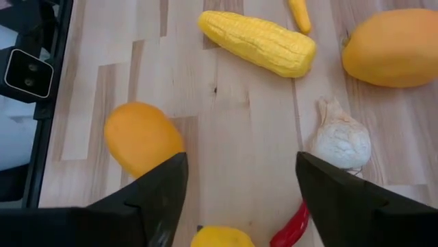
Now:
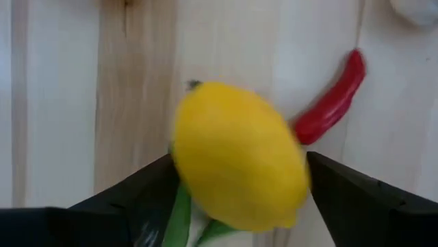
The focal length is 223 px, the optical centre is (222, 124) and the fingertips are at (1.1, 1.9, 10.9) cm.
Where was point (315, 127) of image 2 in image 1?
[284, 244]
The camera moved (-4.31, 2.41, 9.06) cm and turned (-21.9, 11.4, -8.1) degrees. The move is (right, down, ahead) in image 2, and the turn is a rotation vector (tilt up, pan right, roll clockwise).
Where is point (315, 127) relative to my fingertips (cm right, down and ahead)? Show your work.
Match in image 1: (284, 244)
Lens distortion: small
Without the rotation = (284, 244) rotated by (21.9, -11.4, 8.1) degrees = (224, 151)
Disparity in x = 224 - 315 = -91 px
Pixels from centre = 224 - 222 = 2 px
Depth = (focal length * move right - pixels from centre * move ahead) / disparity = (223 * (-4.31) - 2 * 9.06) / (-91) = (-961.13 - 18.12) / (-91) = -979.25 / (-91) = 10.8 cm
Right of the camera = (x - centre x) * depth / focal length = (315 - 222) * 10.8 / 223 = 4.5 cm
Down from the camera = (y - centre y) * depth / focal length = (127 - 124) * 10.8 / 223 = 0.1 cm
From the fingertips = (right, down, depth) - fingertips = (4.5, 0.1, 10.8) - (1.1, 1.9, 10.9) = (3.4, -1.8, -0.1) cm
If I closed now, would that point be between the fingertips? maybe
